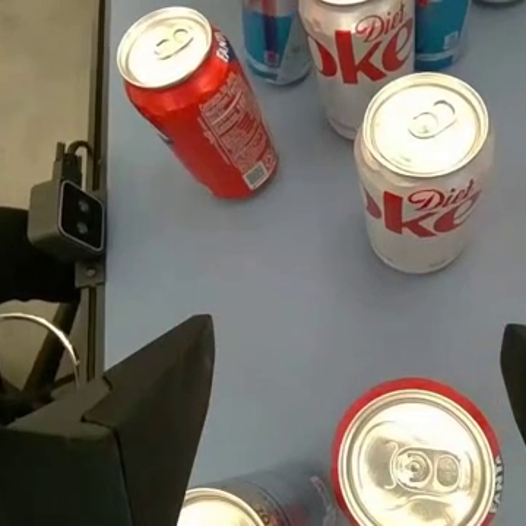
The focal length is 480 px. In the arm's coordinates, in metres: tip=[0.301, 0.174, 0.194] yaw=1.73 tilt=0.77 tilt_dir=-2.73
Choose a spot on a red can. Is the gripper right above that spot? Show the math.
Red can: pixel (415, 460)
Spot straight below the gripper: (396, 387)
Gap right in the image ≈ 0.006 m
Gap up in the image ≈ -0.025 m
Image right, in the arm's axes = (cos(yaw), sin(yaw)) = (cos(1.73), sin(1.73)) = (-0.159, 0.987)
Image up, in the arm's axes = (-sin(yaw), cos(yaw)) = (-0.987, -0.159)
Move = gap right * image right + gap up * image up = 0.006 * (-0.159, 0.987) + (-0.025) * (-0.987, -0.159) = (0.024, 0.010) m
Goal = tip + move = (0.301, 0.174) + (0.024, 0.010) = (0.325, 0.184) m
Length of the move = sqrt(0.024^2 + 0.010^2) = 0.026 m
Lined up (within 0.02 m)? 0.026 >= 0.02, so no
